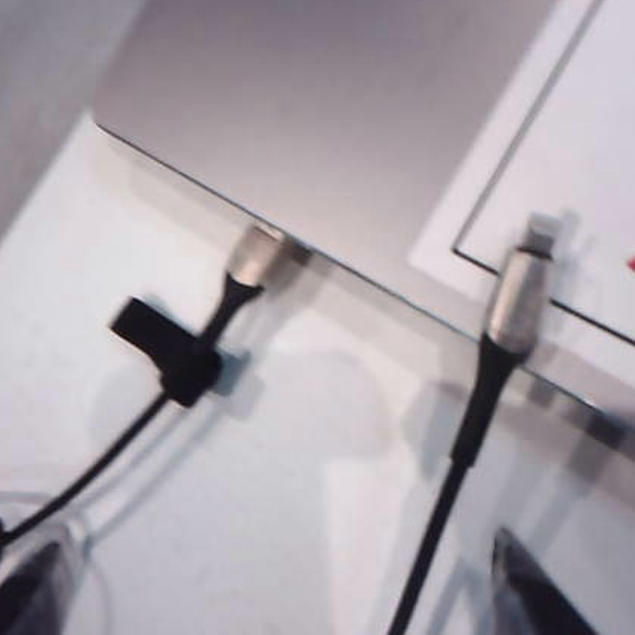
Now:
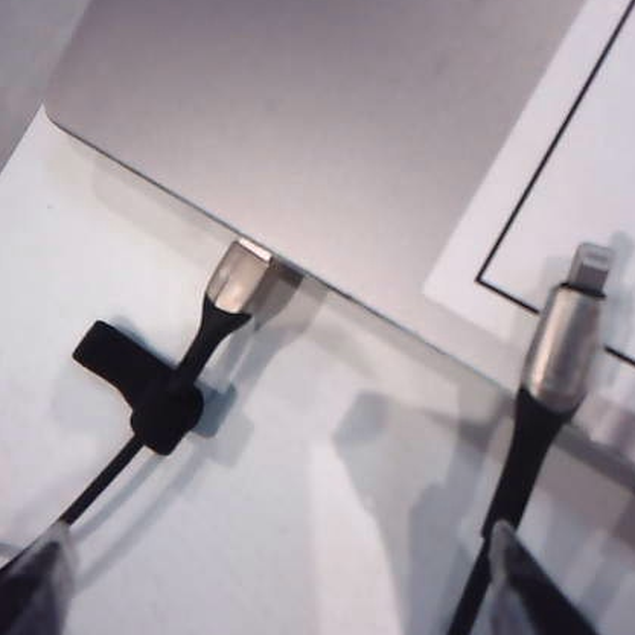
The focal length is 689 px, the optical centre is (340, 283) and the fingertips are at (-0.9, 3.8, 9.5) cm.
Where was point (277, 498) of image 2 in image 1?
[284, 446]
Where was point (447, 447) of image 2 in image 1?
[430, 399]
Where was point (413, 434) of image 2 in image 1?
[401, 389]
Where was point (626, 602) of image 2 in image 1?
[576, 521]
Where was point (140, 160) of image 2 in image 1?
[173, 157]
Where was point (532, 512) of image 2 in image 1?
[496, 447]
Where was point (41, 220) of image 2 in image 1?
[83, 212]
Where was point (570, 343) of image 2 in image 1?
[522, 295]
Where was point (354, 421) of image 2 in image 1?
[351, 378]
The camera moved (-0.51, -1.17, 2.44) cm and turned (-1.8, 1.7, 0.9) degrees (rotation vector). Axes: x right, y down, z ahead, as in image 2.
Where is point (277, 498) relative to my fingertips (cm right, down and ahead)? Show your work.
In image 1: (284, 446)
Lens distortion: small
Corrected for the turn = (284, 446) rotated by (1.8, -1.7, -0.9) degrees = (266, 425)
Shift in y = 425 - 498 = -73 px
Pixels from centre = 425 - 283 = 142 px
Depth = (focal length · move down - pixels from centre · move ahead) / shift = (689 · (-1.17) - 142 · 2.44) / (-73) = (-806.13 - 346.48) / (-73) = -1152.61 / (-73) = 15.8 cm
Right of the camera = (x - centre x) · depth / focal length = (277 - 340) · 15.8 / 689 = -1.4 cm
Down from the camera = (y - centre y) · depth / focal length = (498 - 283) · 15.8 / 689 = 4.9 cm
Offset = (right, down, depth) - fingertips = (-1.4, 4.9, 15.8) - (-0.9, 3.8, 9.5) = (-0.5, 1.1, 6.3) cm
Between the fingers? no
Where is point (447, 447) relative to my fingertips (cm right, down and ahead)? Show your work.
In image 1: (430, 399)
Lens distortion: small
Corrected for the turn = (430, 399) rotated by (1.8, -1.7, -0.9) degrees = (411, 375)
Shift in y = 375 - 447 = -72 px
Pixels from centre = 375 - 283 = 92 px
Depth = (focal length · move down - pixels from centre · move ahead) / shift = (689 · (-1.17) - 92 · 2.44) / (-72) = (-806.13 - 224.48) / (-72) = -1030.61 / (-72) = 14.3 cm
Right of the camera = (x - centre x) · depth / focal length = (447 - 340) · 14.3 / 689 = 2.2 cm
Down from the camera = (y - centre y) · depth / focal length = (447 - 283) · 14.3 / 689 = 3.4 cm
Offset = (right, down, depth) - fingertips = (2.2, 3.4, 14.3) - (-0.9, 3.8, 9.5) = (3.1, -0.4, 4.8) cm
Between the fingers? no
